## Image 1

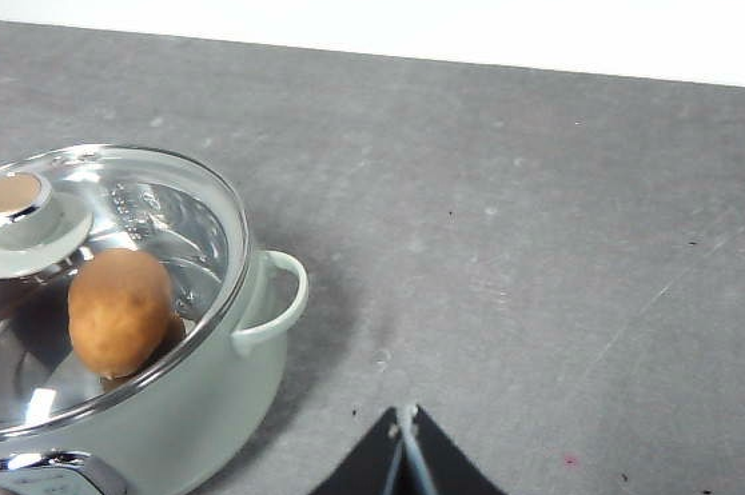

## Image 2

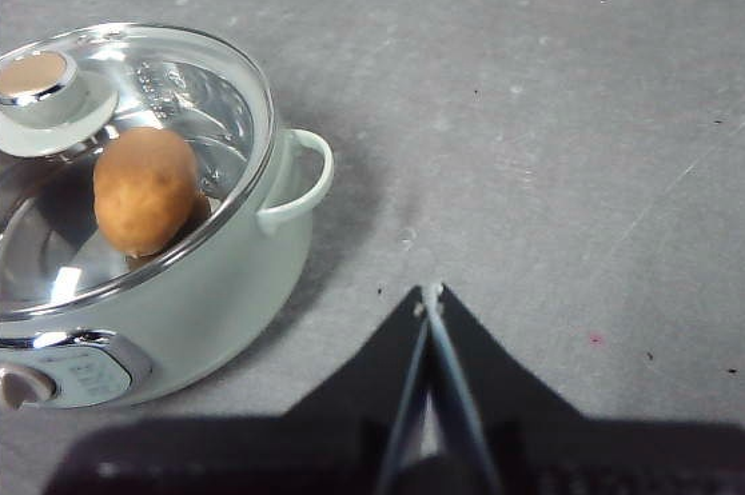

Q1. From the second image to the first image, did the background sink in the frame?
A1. Yes

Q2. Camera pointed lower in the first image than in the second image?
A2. No

